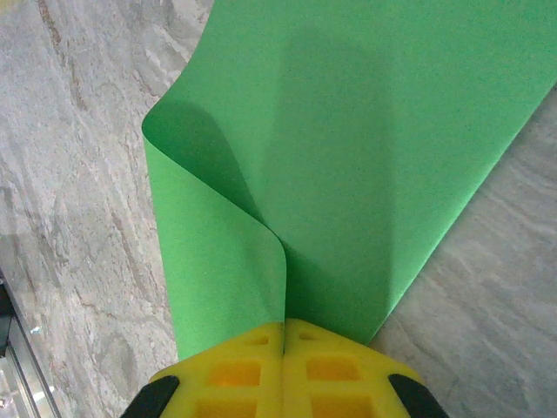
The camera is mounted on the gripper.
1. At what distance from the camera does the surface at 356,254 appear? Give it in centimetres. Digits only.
8.2
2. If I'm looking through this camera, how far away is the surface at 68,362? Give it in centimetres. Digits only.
19.5
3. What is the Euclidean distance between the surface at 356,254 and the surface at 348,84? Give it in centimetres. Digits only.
4.1
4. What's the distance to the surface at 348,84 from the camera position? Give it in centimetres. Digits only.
8.1
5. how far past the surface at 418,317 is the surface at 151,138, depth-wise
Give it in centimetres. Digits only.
5.6
